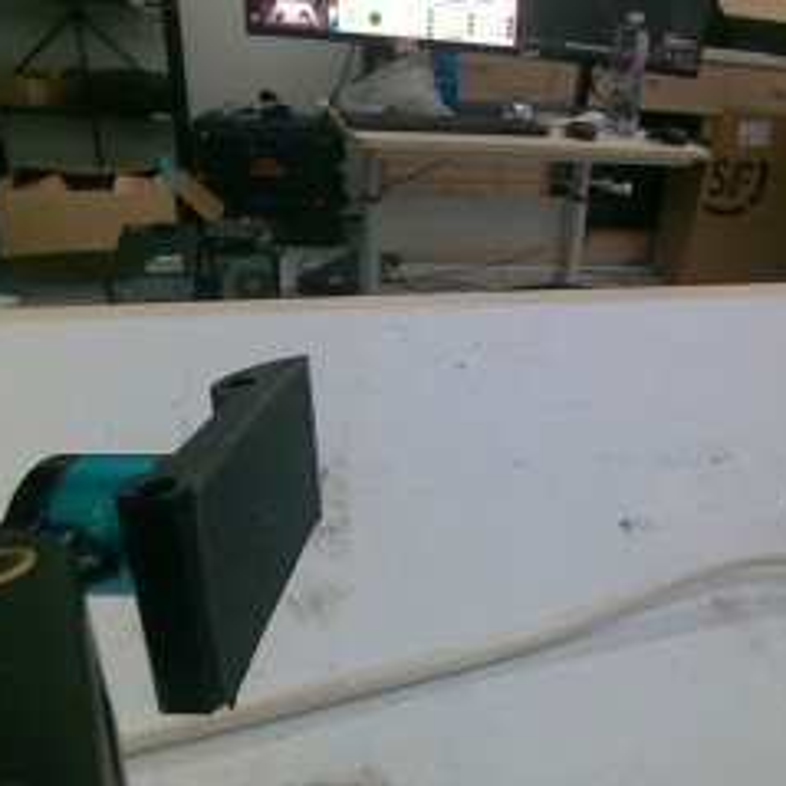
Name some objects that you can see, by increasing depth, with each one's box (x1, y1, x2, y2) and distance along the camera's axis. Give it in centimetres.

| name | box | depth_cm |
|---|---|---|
| black computer keyboard | [339, 109, 549, 138] | 146.6 |
| clear plastic bottle | [608, 10, 648, 138] | 160.2 |
| white plastic bag | [335, 59, 451, 115] | 167.7 |
| wooden desk | [342, 125, 710, 293] | 203.4 |

